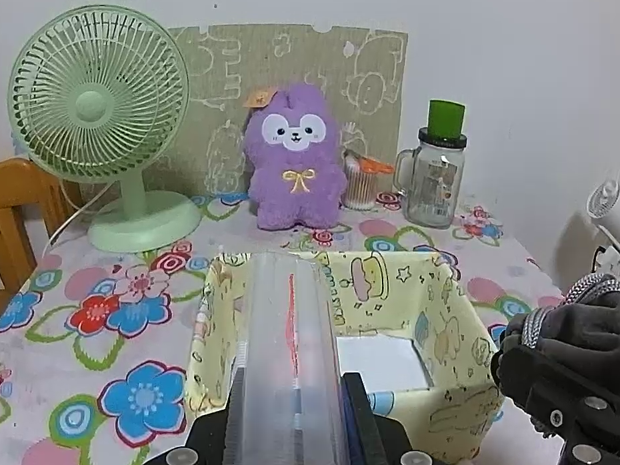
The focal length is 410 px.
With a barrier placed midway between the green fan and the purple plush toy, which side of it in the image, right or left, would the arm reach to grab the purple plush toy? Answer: Right
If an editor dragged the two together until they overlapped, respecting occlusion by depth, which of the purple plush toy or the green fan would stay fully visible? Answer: The green fan
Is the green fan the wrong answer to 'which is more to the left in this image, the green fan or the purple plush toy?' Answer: No
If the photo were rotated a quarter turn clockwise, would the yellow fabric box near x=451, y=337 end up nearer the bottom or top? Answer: Bottom
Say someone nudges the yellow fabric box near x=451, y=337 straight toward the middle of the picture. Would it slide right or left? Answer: Left
